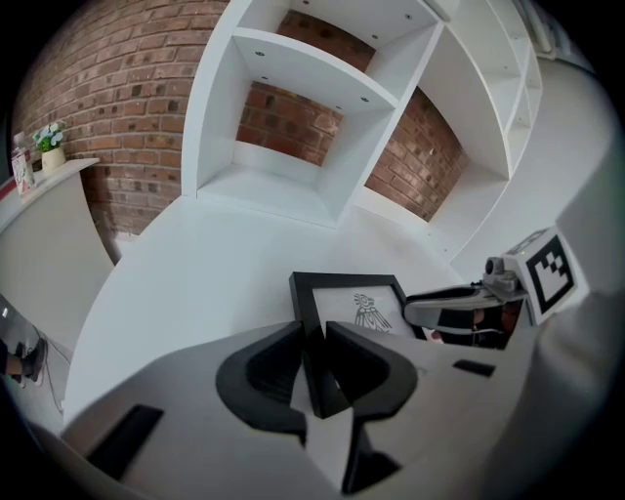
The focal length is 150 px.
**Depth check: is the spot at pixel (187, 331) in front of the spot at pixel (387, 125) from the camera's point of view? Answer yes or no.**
yes

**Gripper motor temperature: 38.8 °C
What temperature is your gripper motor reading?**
My gripper motor is reading 38.8 °C.

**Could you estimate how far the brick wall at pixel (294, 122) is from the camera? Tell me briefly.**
Around 38.2 centimeters.

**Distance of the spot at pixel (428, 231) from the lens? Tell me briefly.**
Close to 72.3 centimeters.

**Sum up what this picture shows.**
It shows a wide-angle view of two grippers at a black-framed picture on a white surface, with empty white shelves and a brick wall behind.

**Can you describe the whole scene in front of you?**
My dark gripper jaws are at a black picture frame on a white surface, and another gripper with a black-and-white marker cube is at the frame's right side. Behind it are white open shelves against a red brick wall. Over on the left, a small potted plant and a bottle sit on a white counter, and part of a person's foot shows below.

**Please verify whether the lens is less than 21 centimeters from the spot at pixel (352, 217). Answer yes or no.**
no

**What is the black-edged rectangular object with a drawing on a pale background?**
It is a picture frame.

